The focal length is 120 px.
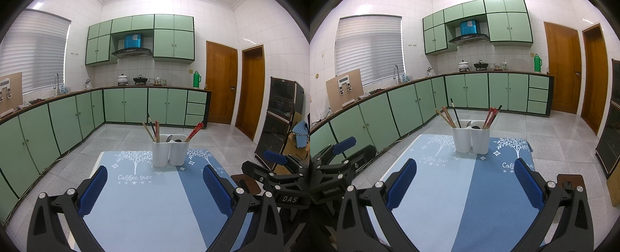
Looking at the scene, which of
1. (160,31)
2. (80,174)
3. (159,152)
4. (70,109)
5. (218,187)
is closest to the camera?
(218,187)

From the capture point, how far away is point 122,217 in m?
0.27

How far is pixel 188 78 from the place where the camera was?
2404 mm

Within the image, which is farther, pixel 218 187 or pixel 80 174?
pixel 80 174

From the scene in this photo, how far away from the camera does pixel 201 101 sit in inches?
81.57

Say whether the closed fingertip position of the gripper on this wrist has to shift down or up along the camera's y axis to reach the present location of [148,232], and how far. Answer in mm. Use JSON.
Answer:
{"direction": "down", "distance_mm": 232}

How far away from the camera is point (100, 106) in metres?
2.14

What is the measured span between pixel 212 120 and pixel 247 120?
0.94m

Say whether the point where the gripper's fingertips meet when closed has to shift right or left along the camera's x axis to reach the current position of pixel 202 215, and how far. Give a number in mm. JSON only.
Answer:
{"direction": "right", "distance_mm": 144}

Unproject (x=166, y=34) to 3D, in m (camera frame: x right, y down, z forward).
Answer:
(0.217, -1.855, 1.683)

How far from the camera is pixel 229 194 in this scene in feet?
0.22

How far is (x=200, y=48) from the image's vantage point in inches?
81.85

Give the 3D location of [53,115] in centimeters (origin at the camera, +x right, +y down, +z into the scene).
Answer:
(-119.8, -18.9, 101.9)

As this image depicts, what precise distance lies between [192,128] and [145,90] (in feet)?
3.83

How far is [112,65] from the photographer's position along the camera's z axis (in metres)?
2.41

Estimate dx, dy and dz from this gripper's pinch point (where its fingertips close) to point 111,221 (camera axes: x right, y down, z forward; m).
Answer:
(-0.124, 0.220, 0.119)

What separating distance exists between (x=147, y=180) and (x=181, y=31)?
247.9cm

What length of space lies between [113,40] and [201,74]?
213.4 centimetres

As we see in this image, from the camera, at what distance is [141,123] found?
7.816 feet

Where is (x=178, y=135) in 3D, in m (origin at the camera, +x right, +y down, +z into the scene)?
(0.102, 0.017, 0.514)

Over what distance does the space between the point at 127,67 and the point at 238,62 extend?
9.072ft

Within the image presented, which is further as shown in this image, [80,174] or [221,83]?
[221,83]

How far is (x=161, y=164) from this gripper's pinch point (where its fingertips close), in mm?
377

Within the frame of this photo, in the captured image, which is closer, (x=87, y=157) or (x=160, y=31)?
(x=87, y=157)

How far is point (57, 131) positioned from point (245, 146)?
2862 mm

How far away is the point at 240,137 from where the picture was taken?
1.99 m

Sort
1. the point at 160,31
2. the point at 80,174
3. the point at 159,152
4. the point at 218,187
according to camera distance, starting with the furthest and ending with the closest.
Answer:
the point at 160,31 → the point at 80,174 → the point at 159,152 → the point at 218,187
